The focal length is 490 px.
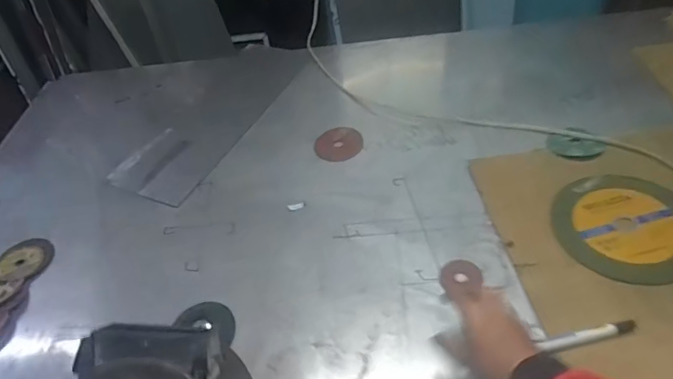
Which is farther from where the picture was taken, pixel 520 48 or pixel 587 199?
pixel 520 48

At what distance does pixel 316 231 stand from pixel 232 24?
1.13m

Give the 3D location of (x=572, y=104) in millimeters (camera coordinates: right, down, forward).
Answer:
(479, -174, 1002)

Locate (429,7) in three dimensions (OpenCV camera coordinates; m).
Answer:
(0.278, -0.547, 1.477)

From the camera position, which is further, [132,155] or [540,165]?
[132,155]

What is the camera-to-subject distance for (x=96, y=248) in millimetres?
847

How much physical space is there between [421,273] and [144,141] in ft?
2.15

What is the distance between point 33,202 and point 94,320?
33.0cm

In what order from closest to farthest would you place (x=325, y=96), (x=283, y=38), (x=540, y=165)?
1. (x=540, y=165)
2. (x=325, y=96)
3. (x=283, y=38)

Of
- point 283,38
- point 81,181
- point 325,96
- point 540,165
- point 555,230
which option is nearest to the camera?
point 555,230

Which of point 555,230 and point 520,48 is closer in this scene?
point 555,230

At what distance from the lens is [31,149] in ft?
3.47

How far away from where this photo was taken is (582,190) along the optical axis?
0.81 metres

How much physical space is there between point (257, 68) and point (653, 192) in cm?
86.0

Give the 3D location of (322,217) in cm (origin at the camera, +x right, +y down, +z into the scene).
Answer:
(-2.5, 4.7, 84.1)

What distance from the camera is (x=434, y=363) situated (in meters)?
0.65

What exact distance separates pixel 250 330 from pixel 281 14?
1265 mm

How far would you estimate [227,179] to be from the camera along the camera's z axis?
0.94m

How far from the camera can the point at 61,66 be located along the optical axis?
1534mm

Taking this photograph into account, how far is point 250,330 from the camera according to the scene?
714 mm

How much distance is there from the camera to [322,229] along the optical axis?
825 millimetres

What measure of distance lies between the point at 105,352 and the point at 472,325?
0.38m

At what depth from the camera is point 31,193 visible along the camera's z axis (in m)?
0.96
